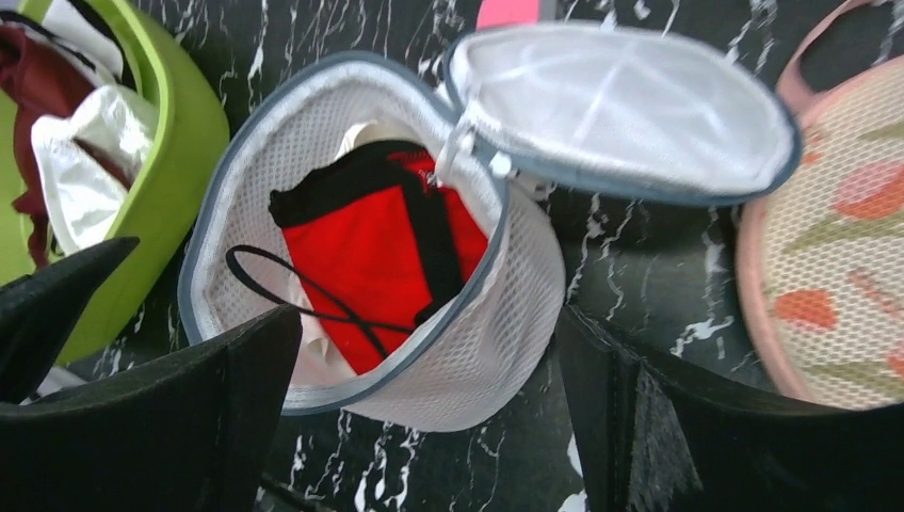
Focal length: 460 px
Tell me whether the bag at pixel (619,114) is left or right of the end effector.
Right
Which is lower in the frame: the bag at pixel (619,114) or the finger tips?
The finger tips
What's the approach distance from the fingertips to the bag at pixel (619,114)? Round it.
3 inches
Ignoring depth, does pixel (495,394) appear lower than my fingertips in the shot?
Yes
